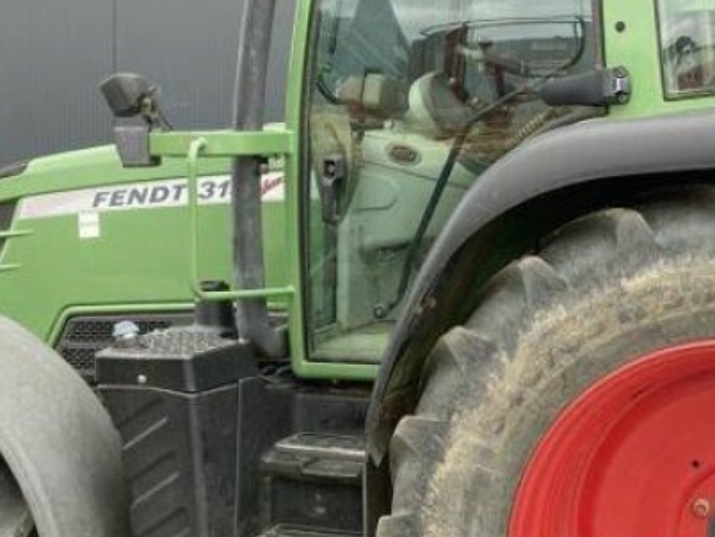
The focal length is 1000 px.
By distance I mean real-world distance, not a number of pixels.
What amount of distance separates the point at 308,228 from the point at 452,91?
52 cm

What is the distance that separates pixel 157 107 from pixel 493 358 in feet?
4.20

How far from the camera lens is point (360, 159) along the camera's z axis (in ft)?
8.49

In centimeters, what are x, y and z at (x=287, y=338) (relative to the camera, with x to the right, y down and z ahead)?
(-18, 18, 269)

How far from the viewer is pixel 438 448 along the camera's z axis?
1925mm

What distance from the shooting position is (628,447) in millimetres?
1999

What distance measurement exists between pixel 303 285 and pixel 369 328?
203mm

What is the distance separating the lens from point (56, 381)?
255 centimetres

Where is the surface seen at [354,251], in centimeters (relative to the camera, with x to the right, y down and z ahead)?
(0, -5, 261)

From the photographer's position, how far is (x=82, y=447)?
2.47 metres

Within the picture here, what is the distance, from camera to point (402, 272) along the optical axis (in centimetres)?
256

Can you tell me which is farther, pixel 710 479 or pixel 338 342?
pixel 338 342

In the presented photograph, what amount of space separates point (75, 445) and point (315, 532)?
0.60m

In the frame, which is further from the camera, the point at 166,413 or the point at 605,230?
the point at 166,413

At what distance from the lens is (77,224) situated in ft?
10.9

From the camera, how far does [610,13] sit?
2145 millimetres

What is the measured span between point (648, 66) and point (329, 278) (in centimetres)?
99

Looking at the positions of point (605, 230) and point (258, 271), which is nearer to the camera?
point (605, 230)

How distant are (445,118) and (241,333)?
78cm

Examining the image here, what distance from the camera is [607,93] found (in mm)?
2108

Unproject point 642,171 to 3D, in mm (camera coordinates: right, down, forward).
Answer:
(538, -182, 1828)
